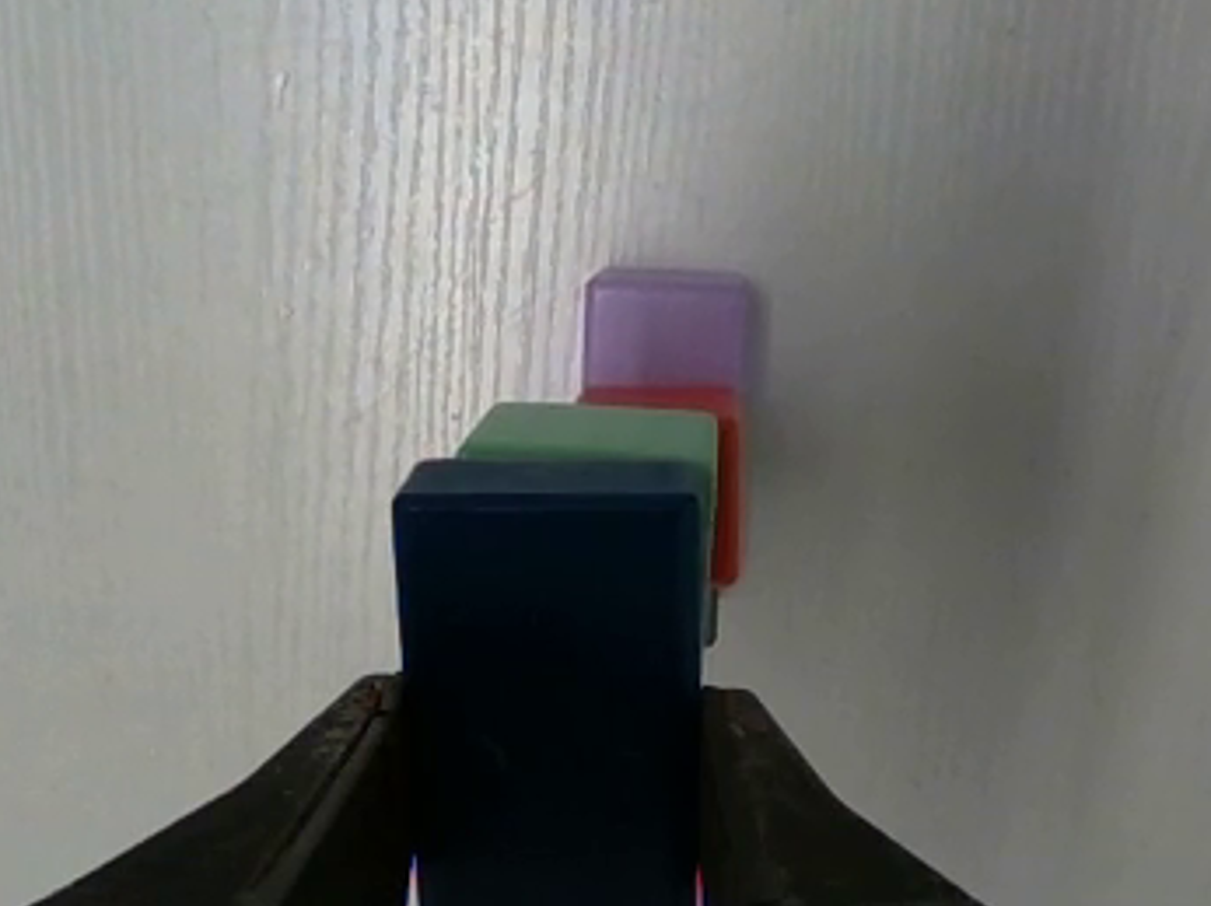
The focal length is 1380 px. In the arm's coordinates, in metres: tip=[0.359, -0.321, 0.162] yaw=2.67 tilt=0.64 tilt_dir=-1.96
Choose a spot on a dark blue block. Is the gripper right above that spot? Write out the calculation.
Dark blue block: pixel (551, 575)
Spot straight below the gripper: (557, 716)
Error right in the image ≈ 0.001 m
Error up in the image ≈ 0.018 m
Image right, in the arm's axes = (cos(yaw), sin(yaw)) = (cos(2.67), sin(2.67)) = (-0.891, 0.454)
Image up, in the arm's axes = (-sin(yaw), cos(yaw)) = (-0.454, -0.891)
Move = error right × image right + error up × image up = 0.001 × (-0.891, 0.454) + 0.018 × (-0.454, -0.891) = (-0.009, -0.016) m
New position = tip + move = (0.359, -0.321) + (-0.009, -0.016) = (0.350, -0.337) m
Length of the move = √((-0.009)² + (-0.016)²) = 0.018 m
Lined up (within 0.02 m)? 0.018 < 0.02, so yes
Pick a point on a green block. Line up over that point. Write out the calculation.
Green block: pixel (519, 428)
Spot straight below the gripper: (557, 716)
Error right in the image ≈ -0.006 m
Error up in the image ≈ 0.028 m
Image right, in the arm's axes = (cos(yaw), sin(yaw)) = (cos(2.67), sin(2.67)) = (-0.891, 0.454)
Image up, in the arm's axes = (-sin(yaw), cos(yaw)) = (-0.454, -0.891)
Move = error right × image right + error up × image up = -0.006 × (-0.891, 0.454) + 0.028 × (-0.454, -0.891) = (-0.007, -0.028) m
New position = tip + move = (0.359, -0.321) + (-0.007, -0.028) = (0.352, -0.349) m
Length of the move = √((-0.007)² + (-0.028)²) = 0.029 m
Lined up to begin with (within 0.02 m)? 0.029 ≥ 0.02, so no
